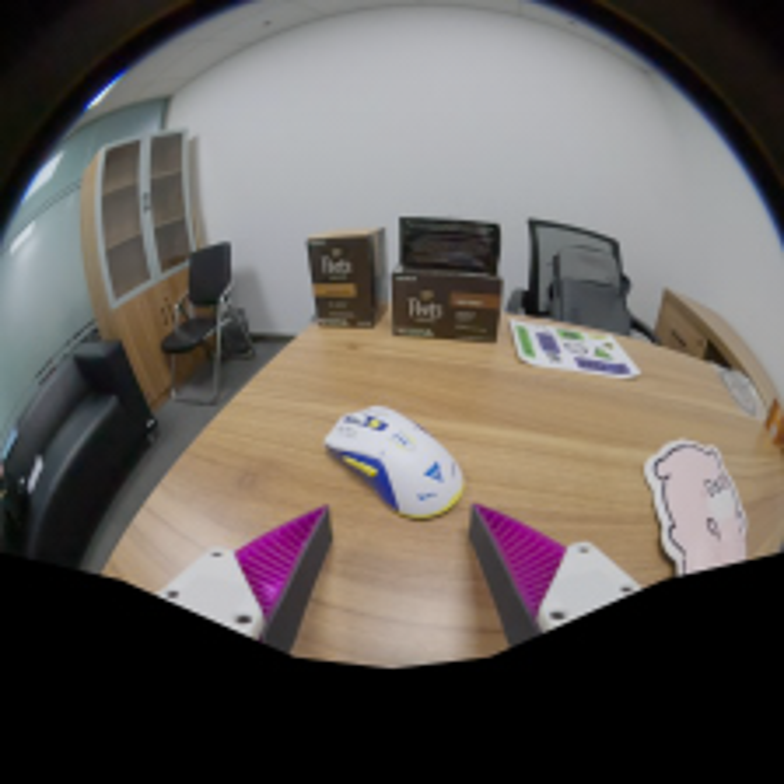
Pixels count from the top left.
Before I do anything, I need to know how wide the small white mouse located at x=404, y=463 is. (Unit: meters) -> 0.056 meters
What's the camera depth reading for the small white mouse located at x=404, y=463? (Unit: meters) -> 0.215 meters
